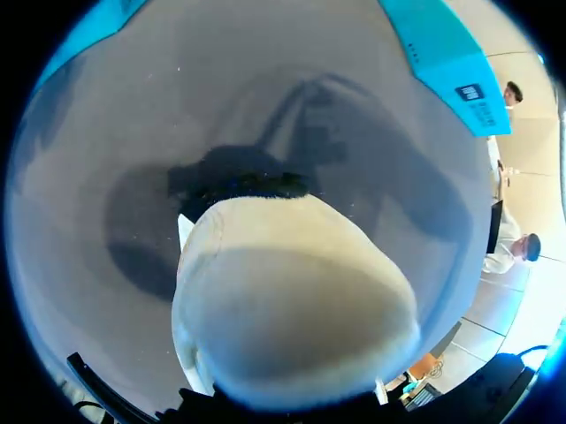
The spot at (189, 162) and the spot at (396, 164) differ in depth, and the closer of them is the spot at (189, 162).
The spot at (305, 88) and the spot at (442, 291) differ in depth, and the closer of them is the spot at (305, 88).
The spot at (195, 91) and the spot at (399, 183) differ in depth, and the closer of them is the spot at (195, 91).
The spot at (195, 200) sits one hundred twelve millimetres from the camera.
